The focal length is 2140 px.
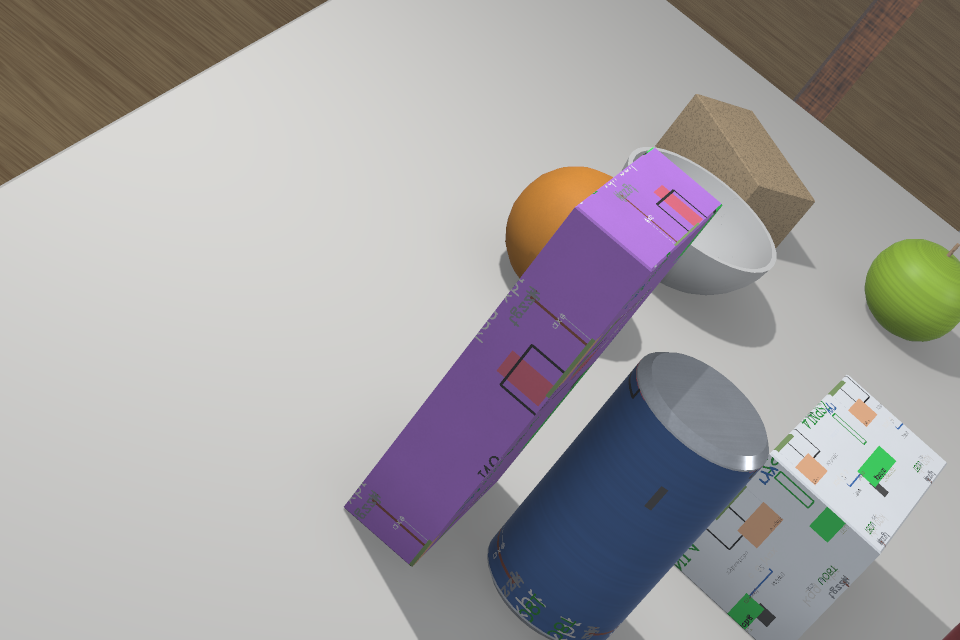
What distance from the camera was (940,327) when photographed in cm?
133.0

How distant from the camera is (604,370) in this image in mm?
1110

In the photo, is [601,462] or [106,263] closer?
[601,462]

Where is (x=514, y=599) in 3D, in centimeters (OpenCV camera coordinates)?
(1.5, 11.8, 90.2)

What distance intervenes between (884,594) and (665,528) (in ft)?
0.900

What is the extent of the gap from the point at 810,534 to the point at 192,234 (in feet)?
1.033

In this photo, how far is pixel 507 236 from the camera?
3.652 feet

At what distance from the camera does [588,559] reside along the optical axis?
88.1 centimetres

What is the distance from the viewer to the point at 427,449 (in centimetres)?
87.0

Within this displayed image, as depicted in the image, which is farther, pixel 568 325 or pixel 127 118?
pixel 127 118

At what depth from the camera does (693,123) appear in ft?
4.392

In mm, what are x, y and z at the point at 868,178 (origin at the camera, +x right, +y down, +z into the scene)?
(280, -102, 1540)

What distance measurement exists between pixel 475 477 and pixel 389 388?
0.127 metres

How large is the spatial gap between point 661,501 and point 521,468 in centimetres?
14.4

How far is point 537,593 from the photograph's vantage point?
2.938 feet

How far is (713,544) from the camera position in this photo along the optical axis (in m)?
0.996

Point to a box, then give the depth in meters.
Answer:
(741,160), 1.302 meters

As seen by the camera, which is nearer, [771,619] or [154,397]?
[154,397]
